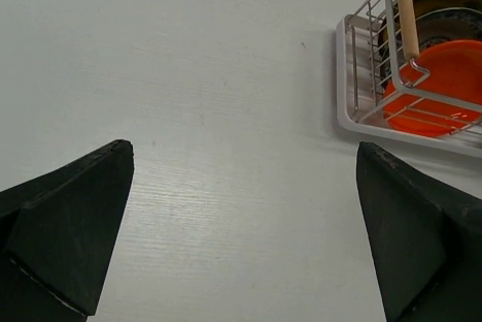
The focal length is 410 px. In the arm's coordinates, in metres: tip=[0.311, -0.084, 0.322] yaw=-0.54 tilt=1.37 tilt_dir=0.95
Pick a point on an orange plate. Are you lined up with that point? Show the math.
Orange plate: at (467, 69)
Where the gripper would land if lowered straight down: (143, 251)
Gap right in the picture: about 0.335 m
Gap up in the picture: about 0.206 m
Picture right, in the arm's axes = (cos(yaw), sin(yaw)) = (cos(-0.54), sin(-0.54)) = (0.858, -0.514)
Picture up, in the arm's axes = (-sin(yaw), cos(yaw)) = (0.514, 0.858)
Move = gap right * picture right + gap up * picture up = 0.335 * (0.858, -0.514) + 0.206 * (0.514, 0.858) = (0.393, 0.005) m
Target = tip + move = (0.311, -0.084) + (0.393, 0.005) = (0.704, -0.079) m
Length of the move = sqrt(0.393^2 + 0.005^2) = 0.393 m
Lined up (within 0.02 m)? 0.393 >= 0.02, so no
